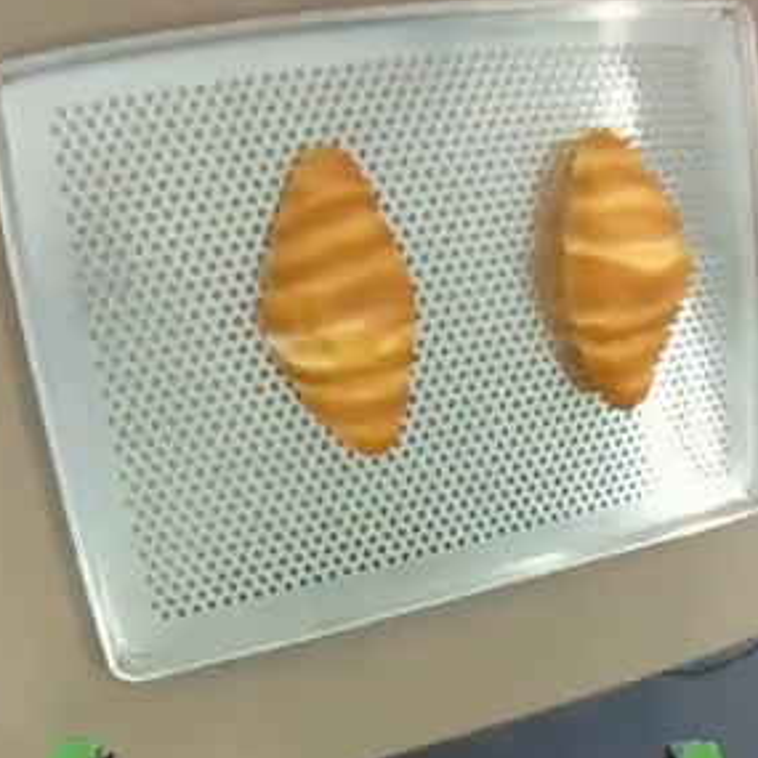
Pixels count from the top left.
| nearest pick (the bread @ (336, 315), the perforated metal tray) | The bread |
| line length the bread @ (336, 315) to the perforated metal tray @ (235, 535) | 131 millimetres |
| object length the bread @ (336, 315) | 126 millimetres |
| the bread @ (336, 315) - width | 69 millimetres |
